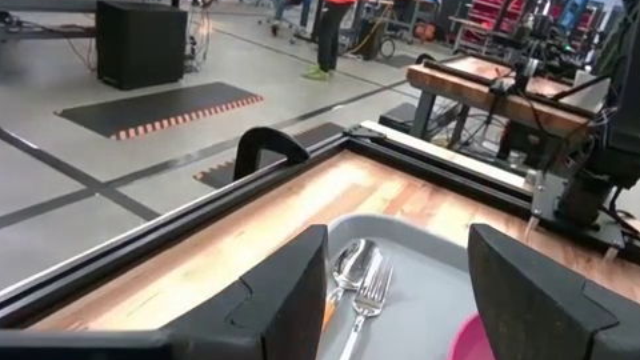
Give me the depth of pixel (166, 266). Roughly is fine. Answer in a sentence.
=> Pixel (166, 266) lies at roughly 390mm from the camera.
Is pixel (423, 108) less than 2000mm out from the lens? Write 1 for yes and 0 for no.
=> 1
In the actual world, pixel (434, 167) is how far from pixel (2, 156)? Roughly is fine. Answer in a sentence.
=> The estimated distance from pixel (2, 156) to pixel (434, 167) is 2166mm.
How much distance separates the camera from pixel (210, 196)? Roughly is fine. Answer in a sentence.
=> Along the camera's viewing axis, pixel (210, 196) is 472mm out.
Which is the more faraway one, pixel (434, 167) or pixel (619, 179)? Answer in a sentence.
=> Checking pixel (434, 167) against pixel (619, 179), the farther from the camera turns out to be pixel (434, 167).
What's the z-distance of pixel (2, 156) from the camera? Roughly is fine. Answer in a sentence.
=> Relative to the camera, pixel (2, 156) sits at a depth of 2105mm.
